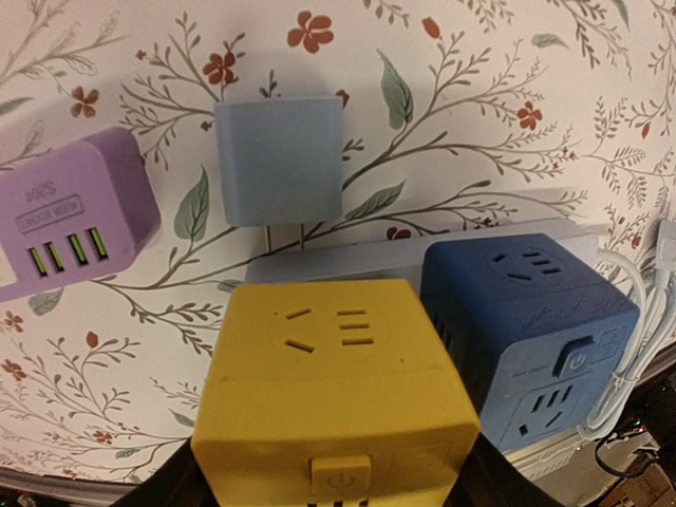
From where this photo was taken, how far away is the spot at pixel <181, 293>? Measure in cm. The spot at pixel <181, 293> sits about 15.4 centimetres away.
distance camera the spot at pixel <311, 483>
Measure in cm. Maybe 6.4 centimetres.
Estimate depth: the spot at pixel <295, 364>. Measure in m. I'd say 0.078 metres.
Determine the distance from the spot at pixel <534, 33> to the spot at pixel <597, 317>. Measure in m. I'd say 0.126 metres.
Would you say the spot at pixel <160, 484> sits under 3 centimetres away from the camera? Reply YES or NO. NO
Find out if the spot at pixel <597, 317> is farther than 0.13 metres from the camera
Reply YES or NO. NO
